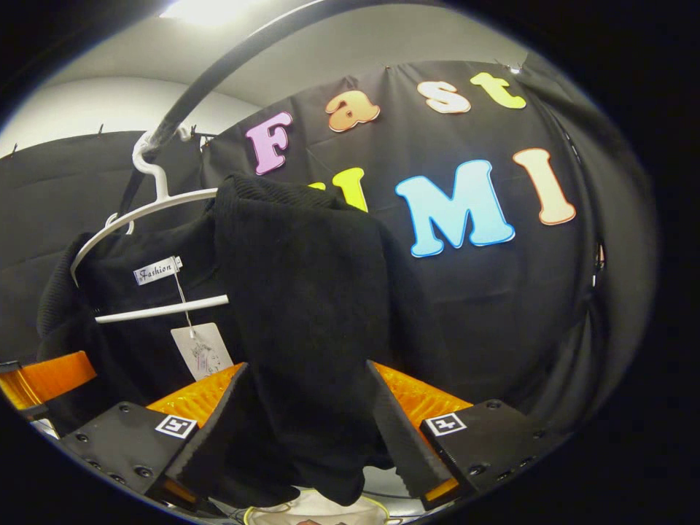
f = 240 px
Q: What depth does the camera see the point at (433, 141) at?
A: 657 millimetres
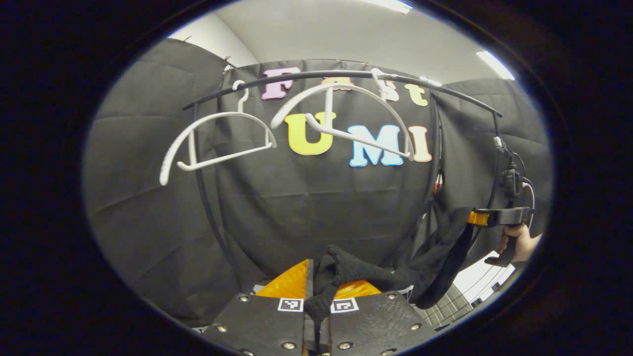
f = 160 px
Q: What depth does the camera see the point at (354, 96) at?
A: 901 millimetres
